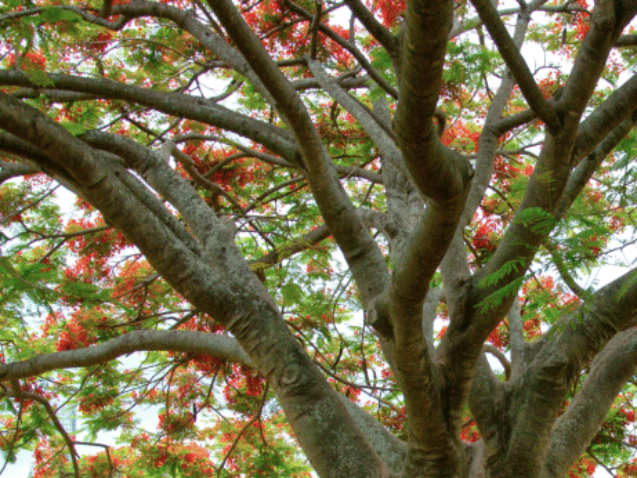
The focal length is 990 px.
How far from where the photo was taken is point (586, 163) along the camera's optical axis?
469 centimetres

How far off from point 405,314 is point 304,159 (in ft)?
2.60

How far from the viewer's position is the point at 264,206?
27.8 ft

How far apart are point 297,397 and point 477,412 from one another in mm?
962

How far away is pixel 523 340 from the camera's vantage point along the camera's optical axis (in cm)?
599

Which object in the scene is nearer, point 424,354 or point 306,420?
point 424,354

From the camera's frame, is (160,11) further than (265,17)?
No

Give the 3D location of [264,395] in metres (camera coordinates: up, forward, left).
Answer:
(-1.14, 7.31, 0.37)

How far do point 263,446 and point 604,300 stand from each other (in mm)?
5096

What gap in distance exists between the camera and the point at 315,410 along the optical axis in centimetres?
495

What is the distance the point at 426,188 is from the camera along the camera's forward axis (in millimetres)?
3448

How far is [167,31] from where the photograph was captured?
6.81 meters

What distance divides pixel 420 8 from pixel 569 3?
4.63 metres

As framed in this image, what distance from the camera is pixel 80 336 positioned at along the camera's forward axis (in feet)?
27.2

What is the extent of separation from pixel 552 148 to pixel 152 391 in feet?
18.2

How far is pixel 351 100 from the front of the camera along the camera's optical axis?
5873mm

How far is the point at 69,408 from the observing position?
9.30 metres

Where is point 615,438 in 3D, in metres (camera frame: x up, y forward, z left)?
(-1.68, 7.97, -2.48)

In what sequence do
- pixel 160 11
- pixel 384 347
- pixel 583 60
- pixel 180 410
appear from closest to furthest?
pixel 583 60, pixel 384 347, pixel 160 11, pixel 180 410

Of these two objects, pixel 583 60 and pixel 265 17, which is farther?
pixel 265 17

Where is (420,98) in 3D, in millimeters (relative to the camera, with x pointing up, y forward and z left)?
(429, 3063, -316)

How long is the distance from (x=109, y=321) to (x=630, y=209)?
4928 mm

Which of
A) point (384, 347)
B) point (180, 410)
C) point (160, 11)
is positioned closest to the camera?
point (384, 347)
